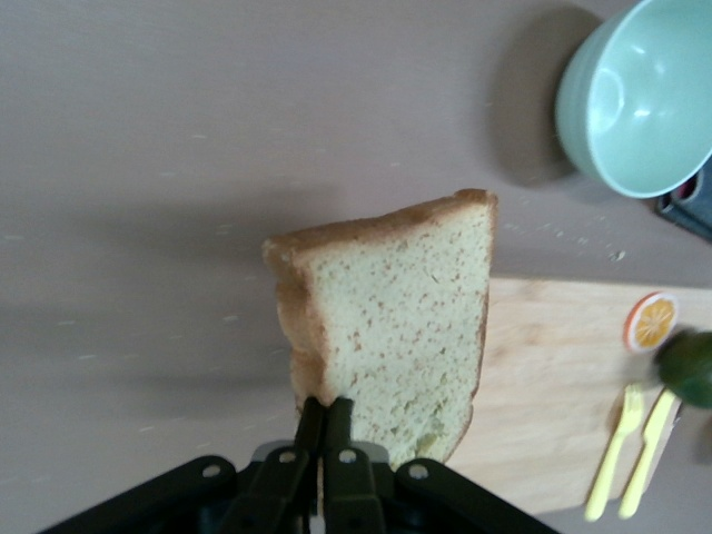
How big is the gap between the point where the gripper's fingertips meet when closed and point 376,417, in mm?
18

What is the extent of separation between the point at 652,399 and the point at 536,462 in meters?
0.134

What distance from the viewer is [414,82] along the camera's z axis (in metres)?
0.263

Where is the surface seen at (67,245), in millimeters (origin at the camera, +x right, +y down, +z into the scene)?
(-158, -13, 231)

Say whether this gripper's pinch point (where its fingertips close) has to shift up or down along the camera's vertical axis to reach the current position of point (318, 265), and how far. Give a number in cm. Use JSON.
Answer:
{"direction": "up", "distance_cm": 6.1}

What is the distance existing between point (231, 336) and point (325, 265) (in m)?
0.162

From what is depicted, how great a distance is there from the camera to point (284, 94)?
24.2cm

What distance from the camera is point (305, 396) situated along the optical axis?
15.7cm

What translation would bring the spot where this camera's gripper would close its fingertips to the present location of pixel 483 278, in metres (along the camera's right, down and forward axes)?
(0.060, -0.056, 0.005)

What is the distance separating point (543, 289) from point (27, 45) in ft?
1.132

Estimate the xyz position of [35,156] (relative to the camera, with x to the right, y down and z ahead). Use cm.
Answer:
(-16.3, -5.7, 21.4)

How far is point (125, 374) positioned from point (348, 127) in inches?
7.99

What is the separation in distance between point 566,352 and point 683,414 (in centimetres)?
22.8

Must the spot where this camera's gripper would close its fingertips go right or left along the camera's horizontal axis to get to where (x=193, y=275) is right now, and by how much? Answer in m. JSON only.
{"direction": "left", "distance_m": 0.088}

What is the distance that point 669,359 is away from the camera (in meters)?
0.374

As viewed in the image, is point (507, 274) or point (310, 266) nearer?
point (310, 266)

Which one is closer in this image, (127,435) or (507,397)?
(127,435)

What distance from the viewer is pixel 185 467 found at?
112 mm

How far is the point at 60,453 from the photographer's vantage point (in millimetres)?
264

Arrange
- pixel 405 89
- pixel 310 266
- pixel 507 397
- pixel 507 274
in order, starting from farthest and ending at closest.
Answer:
pixel 507 397 > pixel 507 274 > pixel 405 89 > pixel 310 266

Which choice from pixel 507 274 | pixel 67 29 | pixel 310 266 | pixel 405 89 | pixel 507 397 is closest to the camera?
pixel 310 266

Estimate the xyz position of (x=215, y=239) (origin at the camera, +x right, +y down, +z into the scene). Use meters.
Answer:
(-0.085, -0.017, 0.254)

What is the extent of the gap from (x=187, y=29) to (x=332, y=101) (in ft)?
0.273

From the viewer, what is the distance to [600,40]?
0.790 feet

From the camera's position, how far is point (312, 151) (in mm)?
256

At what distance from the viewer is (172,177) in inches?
9.33

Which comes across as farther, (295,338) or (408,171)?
(408,171)
